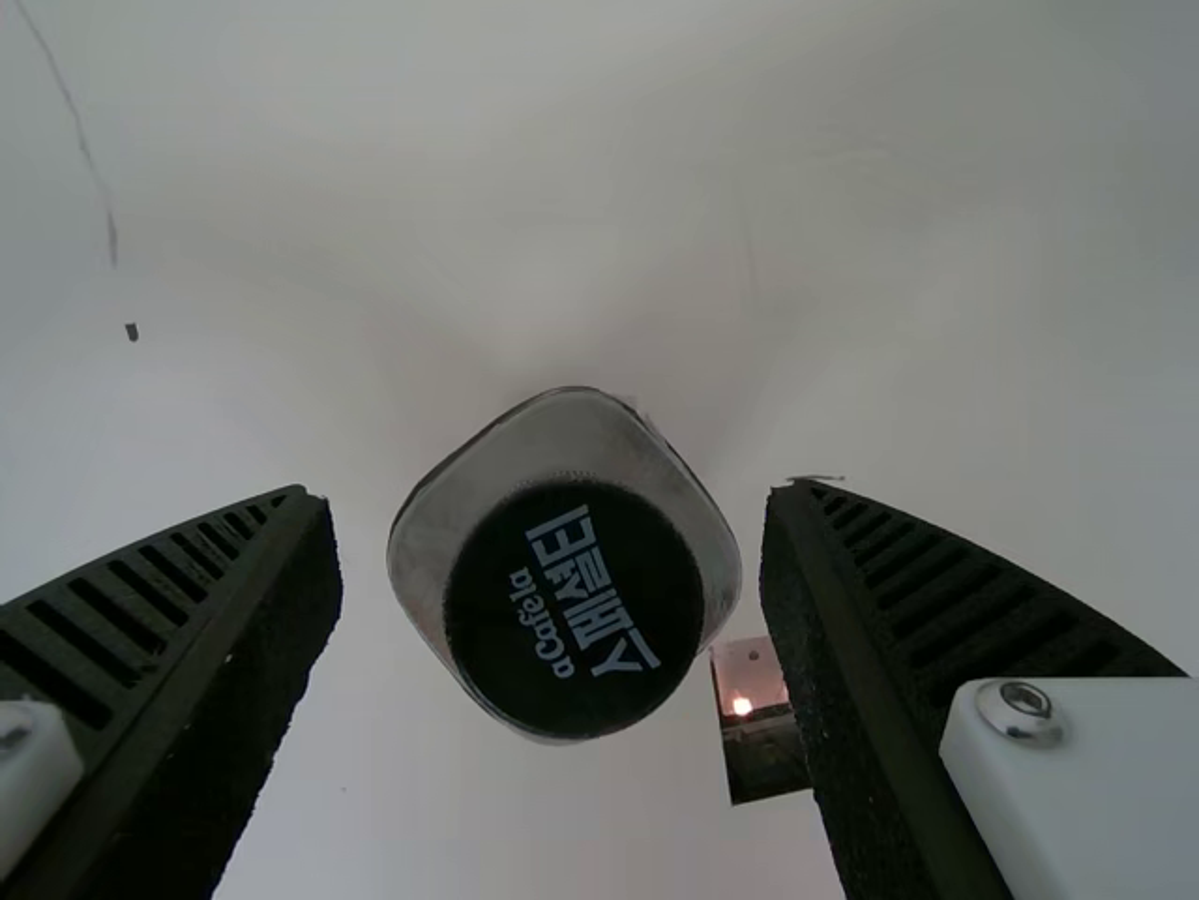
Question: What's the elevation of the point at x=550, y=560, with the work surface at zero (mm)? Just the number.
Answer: 167

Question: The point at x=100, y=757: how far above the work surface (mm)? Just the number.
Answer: 202

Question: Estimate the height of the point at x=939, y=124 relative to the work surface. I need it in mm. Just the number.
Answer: 0

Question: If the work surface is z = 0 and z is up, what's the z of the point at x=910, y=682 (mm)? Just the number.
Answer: 197

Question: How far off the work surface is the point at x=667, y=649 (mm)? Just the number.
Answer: 166

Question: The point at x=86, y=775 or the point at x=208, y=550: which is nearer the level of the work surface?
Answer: point at x=208, y=550

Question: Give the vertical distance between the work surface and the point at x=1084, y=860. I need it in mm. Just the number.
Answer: 220

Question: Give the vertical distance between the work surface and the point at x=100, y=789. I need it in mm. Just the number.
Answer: 205

